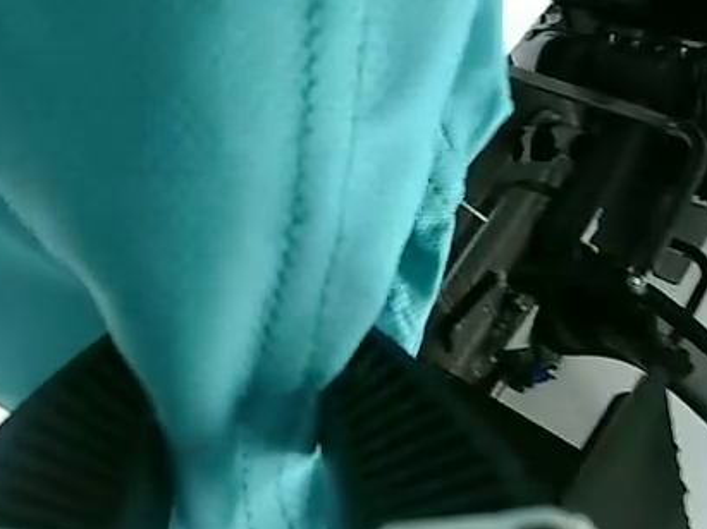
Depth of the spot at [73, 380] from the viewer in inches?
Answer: 4.1 inches.
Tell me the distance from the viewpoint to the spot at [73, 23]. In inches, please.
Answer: 3.3 inches.
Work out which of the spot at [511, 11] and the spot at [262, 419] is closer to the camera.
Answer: The spot at [262, 419].
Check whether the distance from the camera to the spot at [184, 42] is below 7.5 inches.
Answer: Yes.
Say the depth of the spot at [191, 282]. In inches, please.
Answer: 3.8 inches.
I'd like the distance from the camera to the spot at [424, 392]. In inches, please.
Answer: 4.2 inches.
